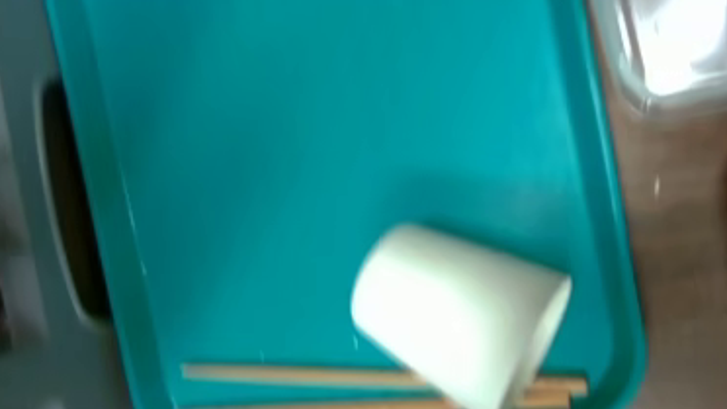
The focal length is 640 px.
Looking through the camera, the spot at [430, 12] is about 32.6 cm away.
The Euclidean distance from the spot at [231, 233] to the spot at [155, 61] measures 11.3 cm.
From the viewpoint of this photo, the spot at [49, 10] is 40.8 cm away.
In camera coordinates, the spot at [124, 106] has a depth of 40.9 cm.
